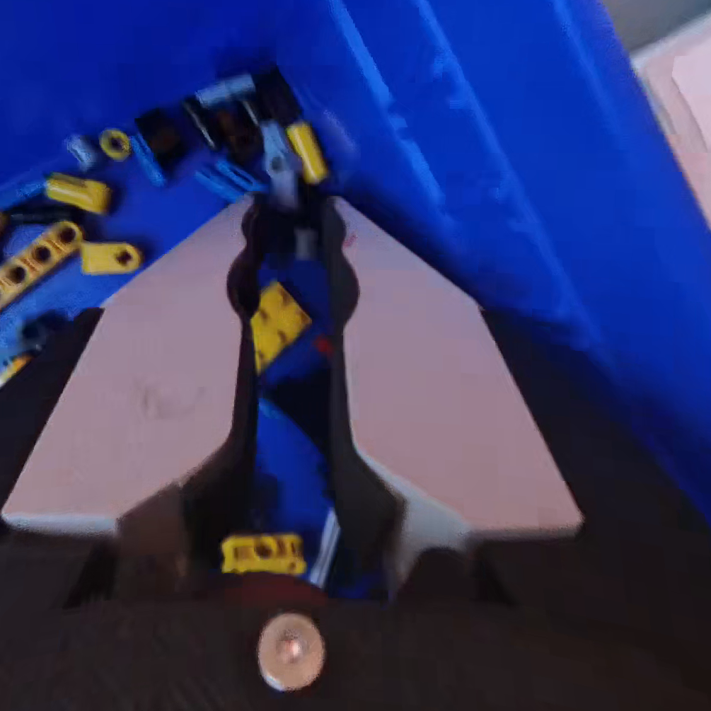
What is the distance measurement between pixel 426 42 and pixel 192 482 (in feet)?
0.25

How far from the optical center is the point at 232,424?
0.08 metres

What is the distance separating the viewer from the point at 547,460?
7.7 cm

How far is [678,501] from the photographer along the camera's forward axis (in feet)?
0.24

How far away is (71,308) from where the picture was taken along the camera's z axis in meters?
0.15

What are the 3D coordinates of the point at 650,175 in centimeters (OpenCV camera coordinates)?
(3.7, -2.4, 7.4)

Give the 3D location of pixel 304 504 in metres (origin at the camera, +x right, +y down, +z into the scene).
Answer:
(-0.016, 0.042, 0.179)

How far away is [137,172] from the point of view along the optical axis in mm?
146

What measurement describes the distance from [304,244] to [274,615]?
11.5 centimetres

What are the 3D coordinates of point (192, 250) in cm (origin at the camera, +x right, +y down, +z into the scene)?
(-3.2, -2.1, 10.5)

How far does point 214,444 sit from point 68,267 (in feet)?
0.34

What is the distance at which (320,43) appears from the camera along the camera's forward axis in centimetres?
11.8

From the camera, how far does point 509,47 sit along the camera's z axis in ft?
0.25

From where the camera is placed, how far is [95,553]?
64 mm

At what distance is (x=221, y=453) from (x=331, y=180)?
107 millimetres

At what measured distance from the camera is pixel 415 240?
13.7cm
